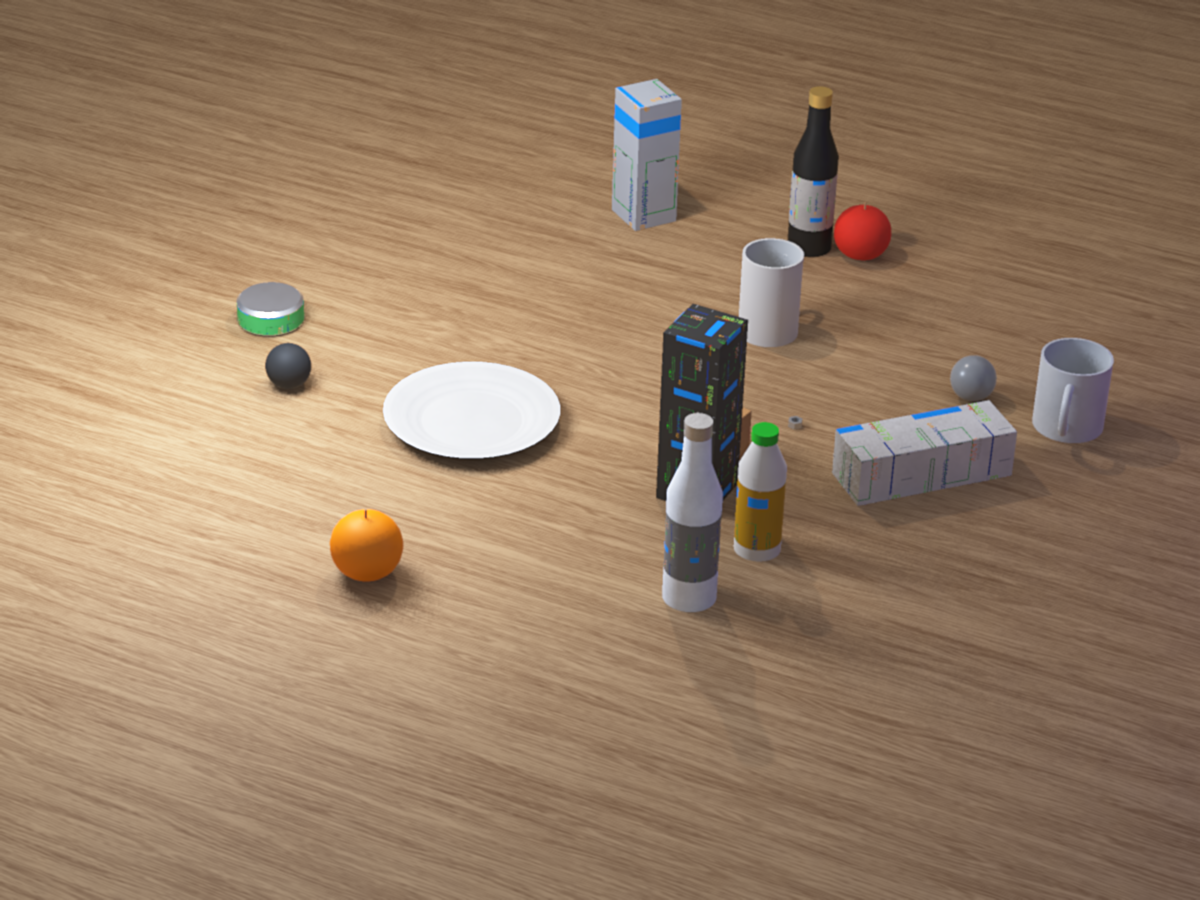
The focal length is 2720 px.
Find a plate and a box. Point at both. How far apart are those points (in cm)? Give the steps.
Plate: pixel (471, 409), depth ≈ 330.1 cm
Box: pixel (704, 388), depth ≈ 304.5 cm
Difference in the image plane ≈ 27.4 cm
Depth difference = 330.1 - 304.5 = 25.6 cm
Distance = sqrt(difference in the image plane^2 + depth difference^2) = sqrt(27.4^2 + 25.6^2) = 37.5 cm
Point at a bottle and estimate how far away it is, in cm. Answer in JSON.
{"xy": [814, 179], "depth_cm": 357.5}
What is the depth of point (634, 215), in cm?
367.8
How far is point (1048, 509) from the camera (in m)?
3.161
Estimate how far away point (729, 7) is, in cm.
430.0
